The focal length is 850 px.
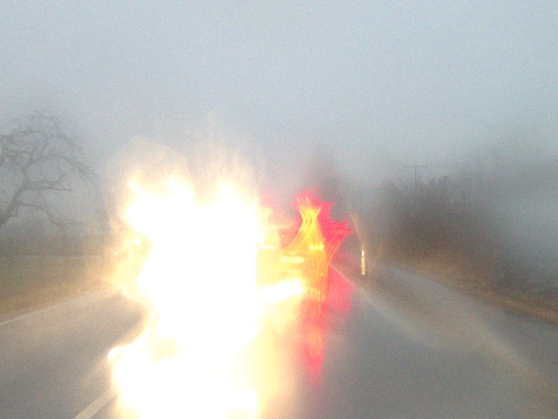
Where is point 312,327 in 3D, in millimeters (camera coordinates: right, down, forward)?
(741, 2474, 18692)

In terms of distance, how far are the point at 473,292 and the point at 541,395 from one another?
1553 cm

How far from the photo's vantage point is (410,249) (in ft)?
156

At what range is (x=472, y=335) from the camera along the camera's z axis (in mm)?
13961

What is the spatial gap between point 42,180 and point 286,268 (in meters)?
26.7

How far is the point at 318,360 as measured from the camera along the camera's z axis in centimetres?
1867

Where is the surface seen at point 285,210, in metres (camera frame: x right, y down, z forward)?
(0.15, 0.02, 18.84)

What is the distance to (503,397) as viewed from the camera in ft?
27.8

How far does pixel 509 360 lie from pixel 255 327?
332 inches

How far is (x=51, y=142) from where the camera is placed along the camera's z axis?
41355 mm

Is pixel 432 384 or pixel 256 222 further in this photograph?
pixel 256 222

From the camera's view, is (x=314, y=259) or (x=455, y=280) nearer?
(x=314, y=259)

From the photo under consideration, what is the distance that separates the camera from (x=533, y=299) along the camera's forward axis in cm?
2245

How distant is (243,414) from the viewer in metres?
7.19

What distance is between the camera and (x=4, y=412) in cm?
738

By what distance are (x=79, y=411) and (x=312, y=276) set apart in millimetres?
12105

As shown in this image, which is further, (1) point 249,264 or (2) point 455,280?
(2) point 455,280

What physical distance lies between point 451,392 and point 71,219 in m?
39.6

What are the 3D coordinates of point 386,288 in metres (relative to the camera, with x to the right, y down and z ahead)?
(3.16, 2.21, 24.88)

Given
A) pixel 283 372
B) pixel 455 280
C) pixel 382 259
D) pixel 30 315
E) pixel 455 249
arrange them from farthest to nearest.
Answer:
pixel 455 249 → pixel 382 259 → pixel 455 280 → pixel 283 372 → pixel 30 315

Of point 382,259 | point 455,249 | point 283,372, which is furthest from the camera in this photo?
point 455,249

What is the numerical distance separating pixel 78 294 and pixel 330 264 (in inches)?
329

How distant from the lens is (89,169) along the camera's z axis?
43090mm
